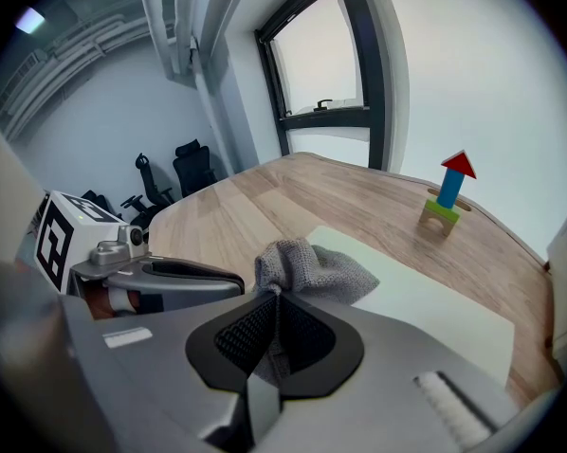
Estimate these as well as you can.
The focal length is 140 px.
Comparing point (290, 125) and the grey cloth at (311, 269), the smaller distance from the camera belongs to the grey cloth at (311, 269).
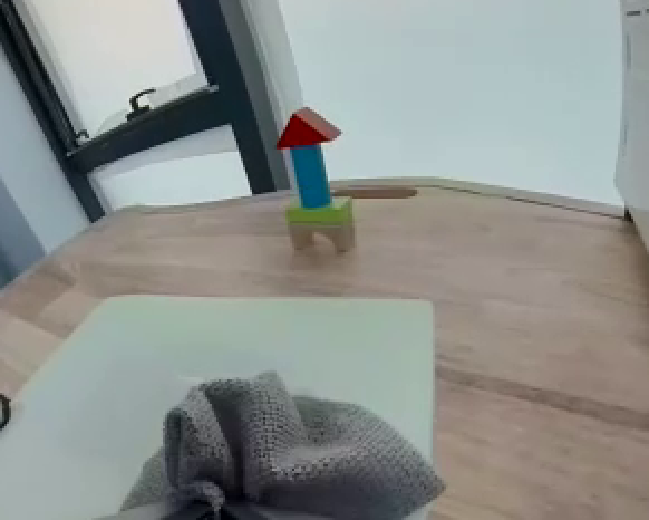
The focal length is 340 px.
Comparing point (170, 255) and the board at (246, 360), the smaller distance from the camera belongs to the board at (246, 360).
